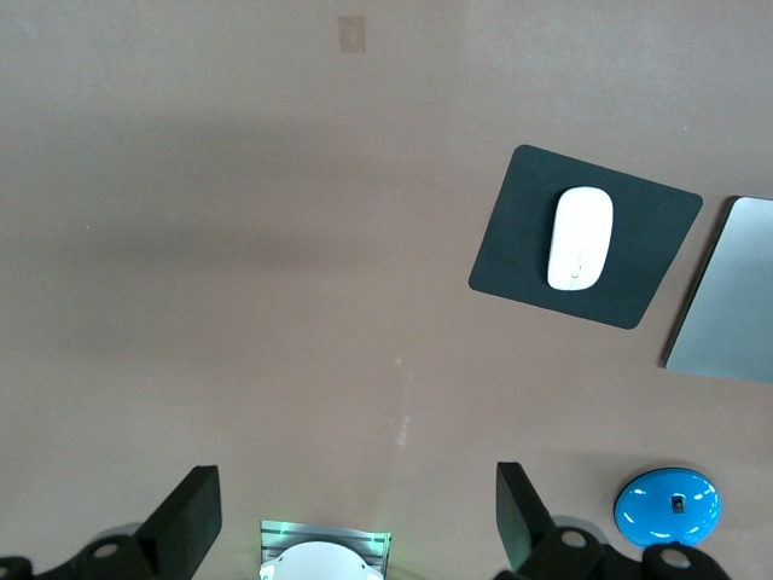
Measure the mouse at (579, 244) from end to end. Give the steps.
True size ≈ 11.0 cm
Opposite edges: (572, 290), (589, 187)
Apparent size = √((589 - 572)² + (290 - 187)²) = 104 px
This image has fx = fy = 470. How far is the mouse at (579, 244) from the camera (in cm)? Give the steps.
Depth = focal length × true size / apparent size = 470 × 11.0 / 104 = 49.7 cm
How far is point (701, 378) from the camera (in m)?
0.563
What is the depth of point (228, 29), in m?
0.425
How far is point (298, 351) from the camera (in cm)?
56.2
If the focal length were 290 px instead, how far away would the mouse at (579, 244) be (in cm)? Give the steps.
Depth = focal length × true size / apparent size = 290 × 11.0 / 104 = 30.7 cm
